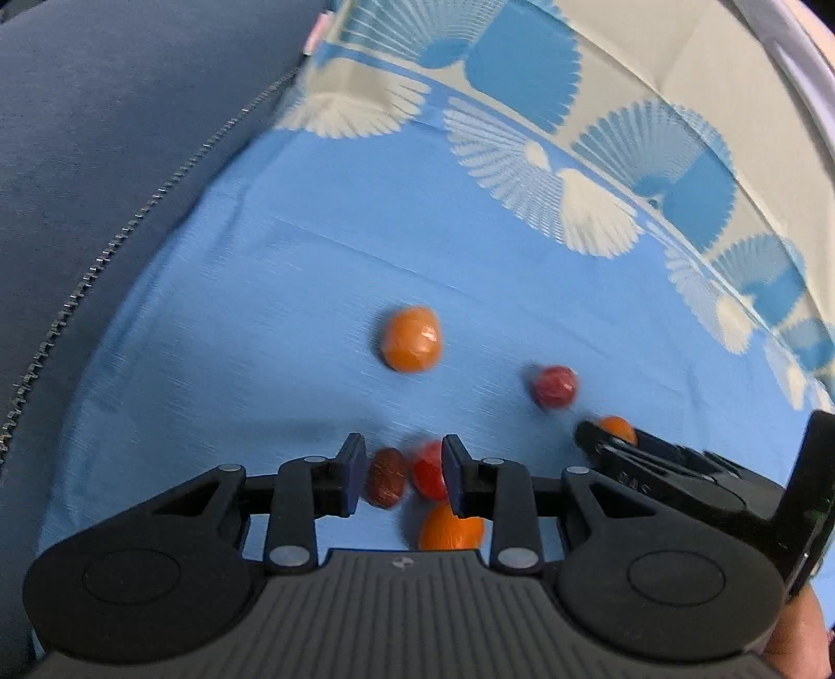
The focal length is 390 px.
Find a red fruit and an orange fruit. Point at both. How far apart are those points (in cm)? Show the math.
Red fruit: pixel (555, 387), depth ≈ 25.1 cm
Orange fruit: pixel (442, 531), depth ≈ 17.6 cm
Difference in the image plane ≈ 10.5 cm
Depth difference = 25.1 - 17.6 = 7.5 cm
Distance = sqrt(difference in the image plane^2 + depth difference^2) = sqrt(10.5^2 + 7.5^2) = 12.9 cm
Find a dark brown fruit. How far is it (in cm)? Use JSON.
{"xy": [390, 470], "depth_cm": 19.2}
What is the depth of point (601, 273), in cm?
35.4
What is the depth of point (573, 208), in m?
0.38
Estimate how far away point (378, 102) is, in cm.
36.4
